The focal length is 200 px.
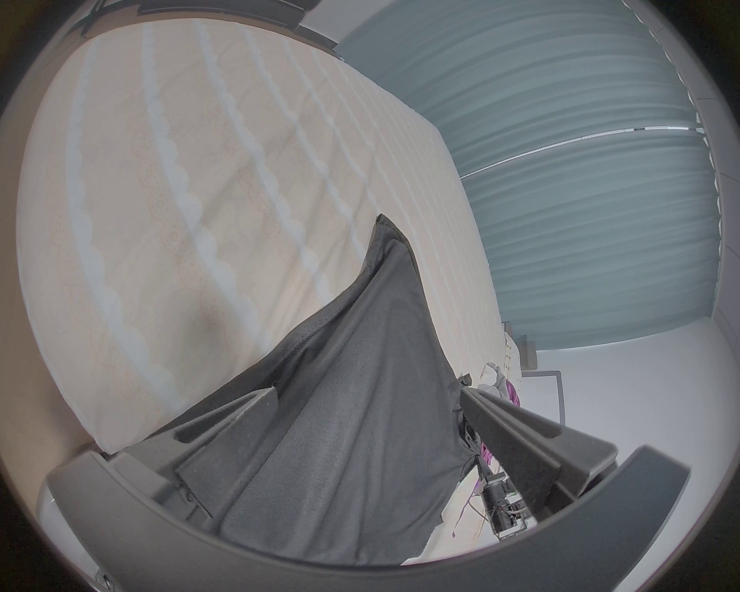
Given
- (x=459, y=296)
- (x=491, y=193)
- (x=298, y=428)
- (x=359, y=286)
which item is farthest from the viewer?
(x=491, y=193)

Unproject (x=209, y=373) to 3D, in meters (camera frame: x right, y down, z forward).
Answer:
(-0.107, 0.052, 0.106)

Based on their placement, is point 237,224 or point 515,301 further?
point 515,301

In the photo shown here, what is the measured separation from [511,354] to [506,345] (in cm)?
8.6

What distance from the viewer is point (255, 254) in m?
0.143

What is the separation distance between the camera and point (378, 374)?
0.742 feet

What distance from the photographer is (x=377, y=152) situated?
0.313 meters

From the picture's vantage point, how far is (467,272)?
64.3 centimetres

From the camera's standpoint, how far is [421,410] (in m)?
0.287

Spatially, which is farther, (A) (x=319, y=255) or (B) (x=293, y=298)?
(A) (x=319, y=255)

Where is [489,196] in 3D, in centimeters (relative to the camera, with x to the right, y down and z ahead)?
(86.3, -71.1, 121.3)

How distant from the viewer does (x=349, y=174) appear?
24.3 centimetres

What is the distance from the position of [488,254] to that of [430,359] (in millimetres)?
1457

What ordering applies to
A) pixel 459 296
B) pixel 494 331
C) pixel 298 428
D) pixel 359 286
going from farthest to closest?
pixel 494 331
pixel 459 296
pixel 359 286
pixel 298 428

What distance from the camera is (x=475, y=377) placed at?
1.838 feet

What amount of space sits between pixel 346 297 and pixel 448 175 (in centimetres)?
85.6

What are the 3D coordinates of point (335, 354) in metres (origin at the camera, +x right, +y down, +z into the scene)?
(-0.028, 0.048, 0.161)

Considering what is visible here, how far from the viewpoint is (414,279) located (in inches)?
12.19

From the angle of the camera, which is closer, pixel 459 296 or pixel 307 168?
pixel 307 168

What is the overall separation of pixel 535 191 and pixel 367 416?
1633 mm

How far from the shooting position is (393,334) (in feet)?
0.849

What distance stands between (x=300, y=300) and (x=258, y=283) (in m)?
0.039

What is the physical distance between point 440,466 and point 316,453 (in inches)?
13.33
